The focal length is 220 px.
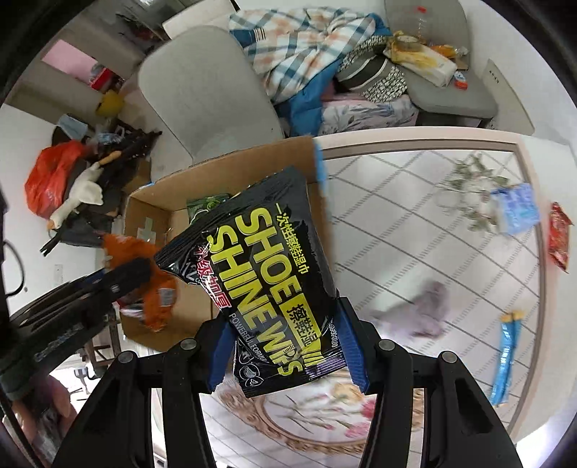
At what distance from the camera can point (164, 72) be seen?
17.21 inches

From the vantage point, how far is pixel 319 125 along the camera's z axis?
0.745 m

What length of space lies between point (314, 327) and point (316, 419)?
290 millimetres

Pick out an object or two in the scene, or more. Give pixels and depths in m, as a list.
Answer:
- lilac cloth [426, 313]: 0.241 m
- bench [397, 215]: 0.270 m

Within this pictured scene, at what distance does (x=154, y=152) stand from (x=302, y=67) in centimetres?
151.4

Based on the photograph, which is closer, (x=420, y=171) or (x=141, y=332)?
(x=420, y=171)

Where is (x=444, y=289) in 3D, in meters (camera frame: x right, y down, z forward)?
(0.209, 0.060, 0.237)

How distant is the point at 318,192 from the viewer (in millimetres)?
294

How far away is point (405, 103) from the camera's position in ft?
1.971

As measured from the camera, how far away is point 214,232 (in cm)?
8.5

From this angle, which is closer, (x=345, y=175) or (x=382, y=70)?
(x=345, y=175)

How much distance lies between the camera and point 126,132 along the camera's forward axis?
1400mm

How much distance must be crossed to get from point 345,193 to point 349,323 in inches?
9.51

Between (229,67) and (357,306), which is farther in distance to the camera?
(229,67)

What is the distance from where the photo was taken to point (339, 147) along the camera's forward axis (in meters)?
0.305

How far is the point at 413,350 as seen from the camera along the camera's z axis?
0.239m

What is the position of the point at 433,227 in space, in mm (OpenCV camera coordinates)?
(198, -23, 251)

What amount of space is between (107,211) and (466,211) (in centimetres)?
200.6
